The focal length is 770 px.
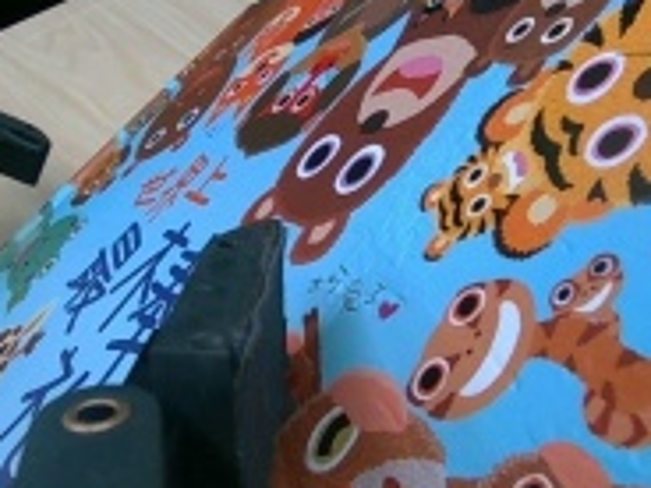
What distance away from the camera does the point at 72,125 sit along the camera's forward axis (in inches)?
16.04

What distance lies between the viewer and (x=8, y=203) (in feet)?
1.212

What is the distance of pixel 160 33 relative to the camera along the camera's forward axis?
0.465 metres

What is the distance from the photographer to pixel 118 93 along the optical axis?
0.421 meters
